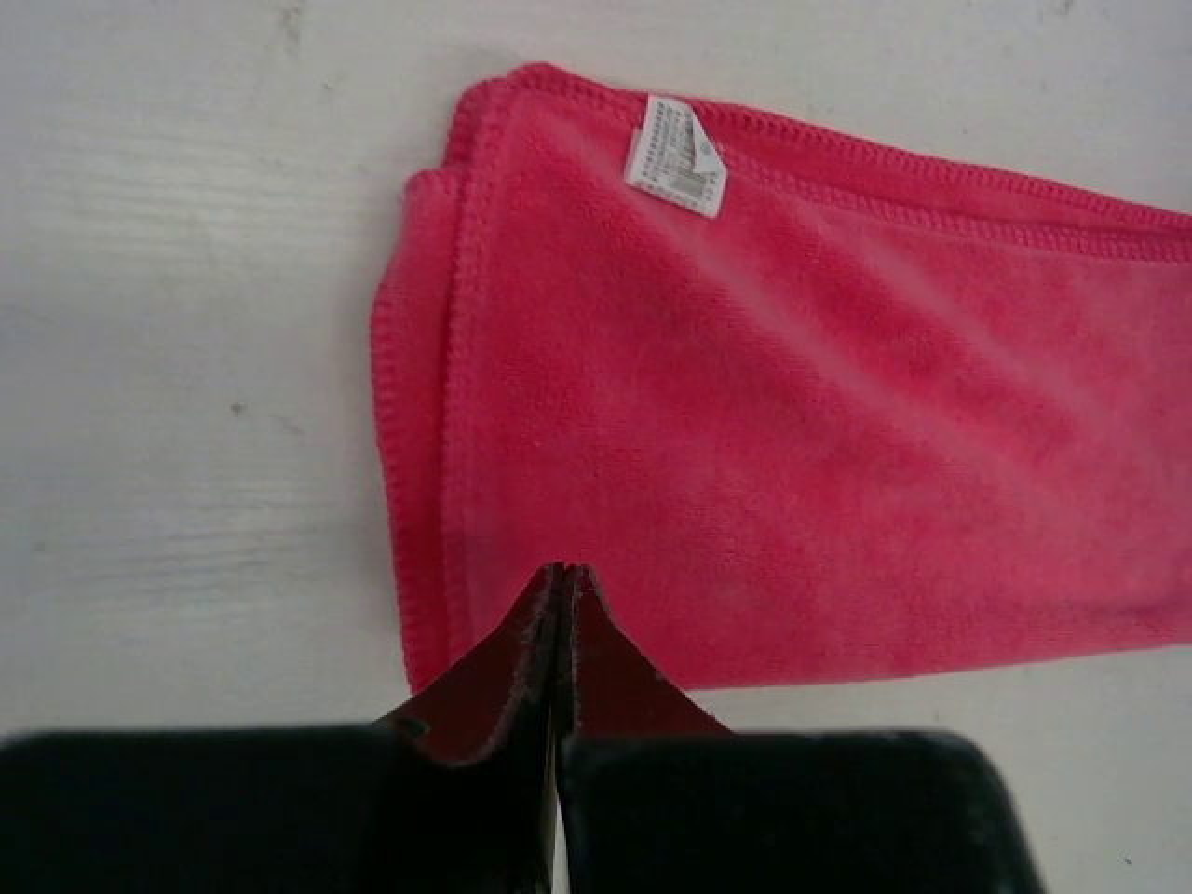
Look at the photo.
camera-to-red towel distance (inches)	8.0
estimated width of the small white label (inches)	1.0
